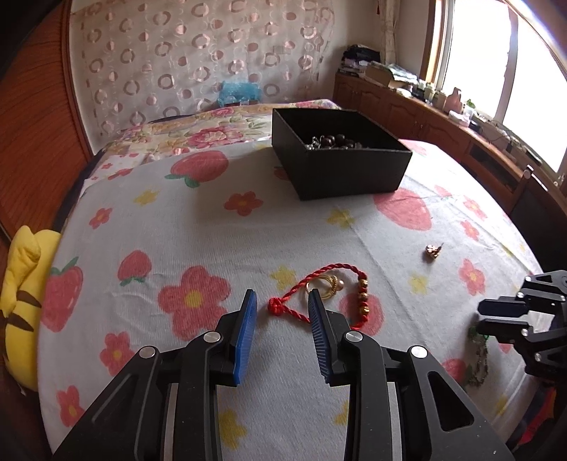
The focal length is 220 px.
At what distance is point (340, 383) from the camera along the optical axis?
0.064 m

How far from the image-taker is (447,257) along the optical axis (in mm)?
175

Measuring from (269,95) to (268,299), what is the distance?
2096mm

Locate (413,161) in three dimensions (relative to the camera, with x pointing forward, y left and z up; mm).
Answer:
(299, -215, 133)

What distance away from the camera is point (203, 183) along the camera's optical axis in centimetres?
22.5

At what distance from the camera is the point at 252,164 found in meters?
0.252

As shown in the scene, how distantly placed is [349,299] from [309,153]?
0.389 ft

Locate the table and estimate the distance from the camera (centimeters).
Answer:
(198, 220), 18.9 centimeters

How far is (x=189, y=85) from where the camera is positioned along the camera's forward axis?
1396 millimetres

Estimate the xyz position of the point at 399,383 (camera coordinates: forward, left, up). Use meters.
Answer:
(0.058, -0.042, -0.052)

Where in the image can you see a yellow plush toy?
(21, 301)

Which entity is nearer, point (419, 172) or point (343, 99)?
point (419, 172)

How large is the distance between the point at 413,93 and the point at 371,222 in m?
1.813

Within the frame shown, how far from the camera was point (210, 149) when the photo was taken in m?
0.275

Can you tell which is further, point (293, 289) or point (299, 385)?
point (293, 289)

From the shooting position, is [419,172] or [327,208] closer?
[327,208]

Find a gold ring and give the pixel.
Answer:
(328,284)

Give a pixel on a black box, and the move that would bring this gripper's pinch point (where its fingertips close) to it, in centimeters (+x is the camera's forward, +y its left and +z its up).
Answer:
[340,153], offset (4.4, -5.0, 11.1)

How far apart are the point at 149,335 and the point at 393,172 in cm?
26.8

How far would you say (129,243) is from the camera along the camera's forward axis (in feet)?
0.551

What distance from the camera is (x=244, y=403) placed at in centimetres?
10.0
